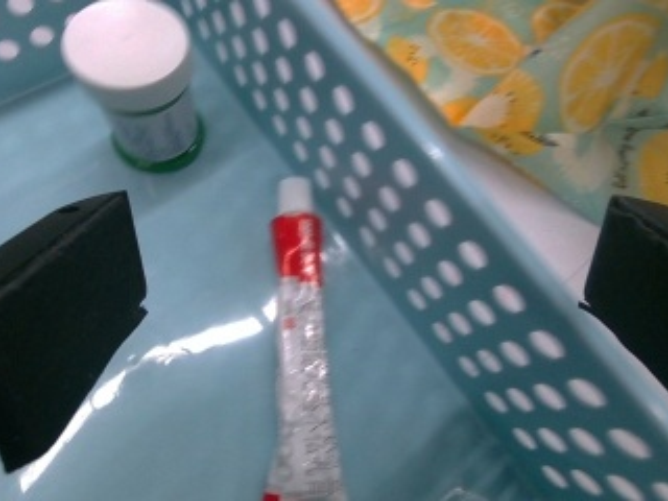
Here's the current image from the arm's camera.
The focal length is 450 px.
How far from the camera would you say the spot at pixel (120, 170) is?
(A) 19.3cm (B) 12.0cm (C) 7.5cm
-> (A)
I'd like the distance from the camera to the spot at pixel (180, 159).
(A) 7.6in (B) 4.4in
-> (A)
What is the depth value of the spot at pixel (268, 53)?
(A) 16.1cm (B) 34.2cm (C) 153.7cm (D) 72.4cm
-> (A)
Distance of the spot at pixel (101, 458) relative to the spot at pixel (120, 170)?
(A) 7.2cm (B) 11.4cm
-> (B)
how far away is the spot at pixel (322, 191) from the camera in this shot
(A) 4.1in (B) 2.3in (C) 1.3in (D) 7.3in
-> (D)
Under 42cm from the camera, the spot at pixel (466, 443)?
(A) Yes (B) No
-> (A)
